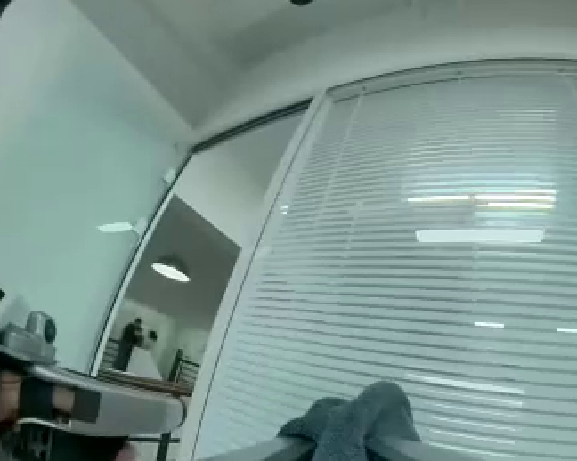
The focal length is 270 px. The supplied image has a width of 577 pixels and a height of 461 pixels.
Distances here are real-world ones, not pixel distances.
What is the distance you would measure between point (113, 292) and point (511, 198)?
1.66 m

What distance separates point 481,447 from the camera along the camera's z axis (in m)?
0.23

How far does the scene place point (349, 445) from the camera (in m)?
0.07

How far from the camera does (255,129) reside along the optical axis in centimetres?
144.4

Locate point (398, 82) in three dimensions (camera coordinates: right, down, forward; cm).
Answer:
(36.6, -55.6, 91.8)

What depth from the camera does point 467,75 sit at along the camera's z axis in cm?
75.0

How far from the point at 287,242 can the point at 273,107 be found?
899 mm

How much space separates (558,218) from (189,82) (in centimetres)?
223.5

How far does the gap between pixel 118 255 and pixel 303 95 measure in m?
1.20

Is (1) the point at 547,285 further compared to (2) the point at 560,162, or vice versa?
(2) the point at 560,162

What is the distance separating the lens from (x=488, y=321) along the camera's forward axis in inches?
13.13

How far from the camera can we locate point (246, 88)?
178.4cm

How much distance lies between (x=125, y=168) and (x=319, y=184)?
1.26m

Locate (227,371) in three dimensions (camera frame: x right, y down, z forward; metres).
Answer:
(-0.157, 0.320, 0.579)

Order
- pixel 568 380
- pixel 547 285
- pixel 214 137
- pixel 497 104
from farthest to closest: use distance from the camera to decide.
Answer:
pixel 214 137
pixel 497 104
pixel 547 285
pixel 568 380

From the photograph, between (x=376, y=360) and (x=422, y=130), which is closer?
(x=376, y=360)

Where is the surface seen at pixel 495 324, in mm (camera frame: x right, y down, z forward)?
(324, 133, 323)

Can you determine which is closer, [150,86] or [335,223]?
[335,223]

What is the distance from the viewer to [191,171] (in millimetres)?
1852

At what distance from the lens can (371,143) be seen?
78.6 cm

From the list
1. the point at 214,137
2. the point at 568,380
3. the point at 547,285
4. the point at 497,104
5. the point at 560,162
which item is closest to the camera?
the point at 568,380

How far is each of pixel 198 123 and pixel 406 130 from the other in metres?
1.63

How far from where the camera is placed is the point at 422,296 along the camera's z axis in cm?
42.8
